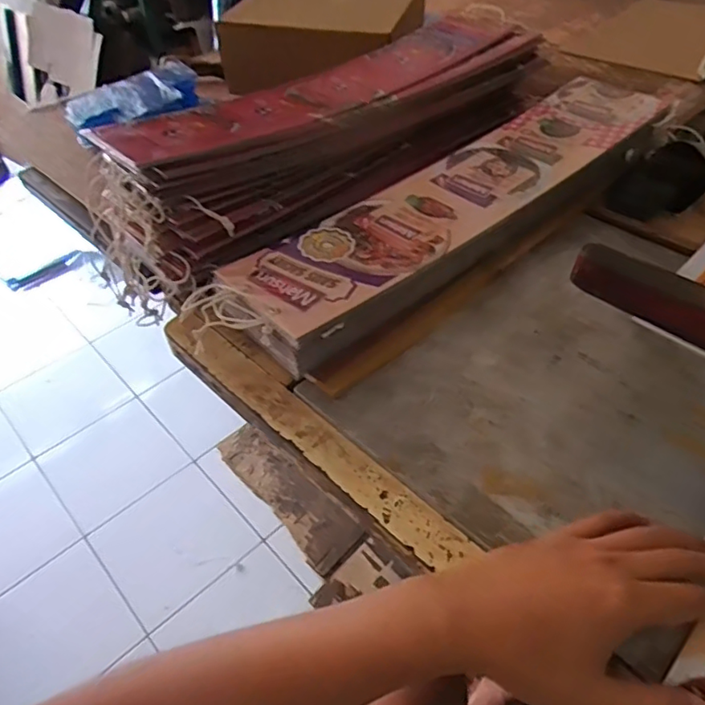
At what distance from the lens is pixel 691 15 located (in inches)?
44.72

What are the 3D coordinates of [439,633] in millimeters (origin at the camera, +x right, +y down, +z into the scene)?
(48, 153, 315)

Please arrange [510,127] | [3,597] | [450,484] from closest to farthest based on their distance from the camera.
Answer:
1. [450,484]
2. [510,127]
3. [3,597]

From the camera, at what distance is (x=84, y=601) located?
1.434 metres

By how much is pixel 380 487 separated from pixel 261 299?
0.614 ft

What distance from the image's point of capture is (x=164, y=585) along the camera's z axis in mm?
1534

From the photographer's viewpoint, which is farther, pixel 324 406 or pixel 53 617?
pixel 53 617

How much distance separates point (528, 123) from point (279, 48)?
0.441 meters

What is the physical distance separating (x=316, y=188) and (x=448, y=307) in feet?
0.672

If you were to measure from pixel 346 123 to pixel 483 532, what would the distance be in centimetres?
45.2

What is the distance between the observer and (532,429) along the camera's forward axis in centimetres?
45.4

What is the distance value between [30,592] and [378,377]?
1.290 m

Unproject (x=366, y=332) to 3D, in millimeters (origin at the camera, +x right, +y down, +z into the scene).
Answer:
(13, -18, 512)

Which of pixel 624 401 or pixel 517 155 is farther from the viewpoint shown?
pixel 517 155

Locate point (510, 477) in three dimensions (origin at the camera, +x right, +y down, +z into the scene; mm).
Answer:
(116, 92, 424)

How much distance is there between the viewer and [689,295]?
397 millimetres

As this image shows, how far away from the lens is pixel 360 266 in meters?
0.525

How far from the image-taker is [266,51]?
2.953 ft

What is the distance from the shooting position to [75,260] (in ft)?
6.960

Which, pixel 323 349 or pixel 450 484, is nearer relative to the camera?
pixel 450 484

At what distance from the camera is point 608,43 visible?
103.4 cm

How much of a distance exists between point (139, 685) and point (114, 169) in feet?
1.488

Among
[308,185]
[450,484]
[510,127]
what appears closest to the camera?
[450,484]
